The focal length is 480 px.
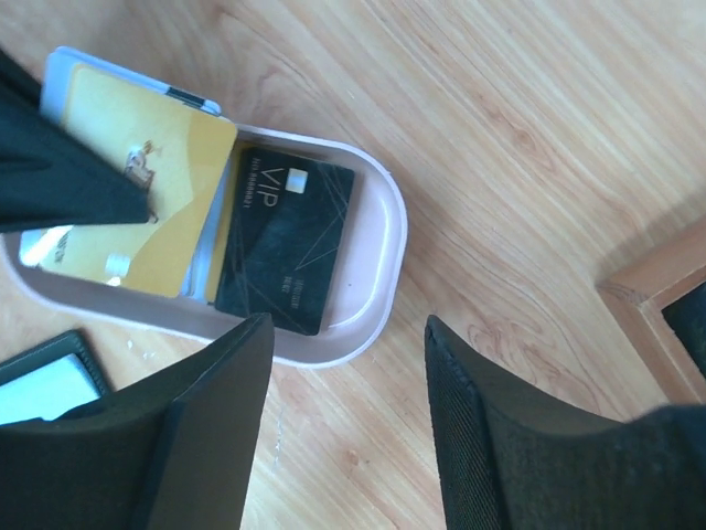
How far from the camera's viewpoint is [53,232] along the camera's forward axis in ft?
0.60

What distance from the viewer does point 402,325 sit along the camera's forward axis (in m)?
0.25

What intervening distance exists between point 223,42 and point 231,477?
21.9 cm

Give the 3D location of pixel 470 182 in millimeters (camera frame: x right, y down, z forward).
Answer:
(60, -42, 240)

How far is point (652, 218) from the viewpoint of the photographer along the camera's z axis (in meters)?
0.23

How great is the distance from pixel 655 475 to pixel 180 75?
0.27 meters

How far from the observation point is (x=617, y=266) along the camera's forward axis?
0.24 m

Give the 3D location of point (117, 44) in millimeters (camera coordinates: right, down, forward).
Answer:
(-125, -117, 252)

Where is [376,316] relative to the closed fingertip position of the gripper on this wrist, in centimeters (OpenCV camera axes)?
(1.4, 0.5, 7.5)

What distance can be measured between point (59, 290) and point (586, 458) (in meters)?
0.26

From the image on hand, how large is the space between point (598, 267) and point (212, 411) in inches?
8.37

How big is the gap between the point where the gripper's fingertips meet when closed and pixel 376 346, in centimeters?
11.0

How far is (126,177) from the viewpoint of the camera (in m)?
0.18

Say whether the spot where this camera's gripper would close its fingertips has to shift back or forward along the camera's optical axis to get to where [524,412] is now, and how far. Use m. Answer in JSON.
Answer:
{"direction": "back", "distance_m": 0.076}

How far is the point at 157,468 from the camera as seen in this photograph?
0.07 metres

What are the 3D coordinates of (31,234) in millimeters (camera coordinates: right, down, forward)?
(-125, -12, 186)

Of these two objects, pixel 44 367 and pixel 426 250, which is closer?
pixel 426 250

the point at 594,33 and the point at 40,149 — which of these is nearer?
the point at 40,149

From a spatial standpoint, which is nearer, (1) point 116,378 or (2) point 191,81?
(2) point 191,81

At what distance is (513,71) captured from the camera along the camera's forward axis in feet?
0.76

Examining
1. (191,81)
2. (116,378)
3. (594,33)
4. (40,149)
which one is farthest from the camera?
(116,378)

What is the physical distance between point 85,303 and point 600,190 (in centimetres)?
26.0

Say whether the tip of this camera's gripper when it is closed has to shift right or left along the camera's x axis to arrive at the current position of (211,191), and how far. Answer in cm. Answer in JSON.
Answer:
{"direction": "left", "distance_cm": 5.3}

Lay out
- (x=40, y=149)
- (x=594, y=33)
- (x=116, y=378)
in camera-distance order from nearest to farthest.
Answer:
(x=40, y=149) → (x=594, y=33) → (x=116, y=378)

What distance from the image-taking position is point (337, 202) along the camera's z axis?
9.17 inches

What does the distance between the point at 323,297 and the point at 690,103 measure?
0.20 m

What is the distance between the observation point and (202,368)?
0.321 ft
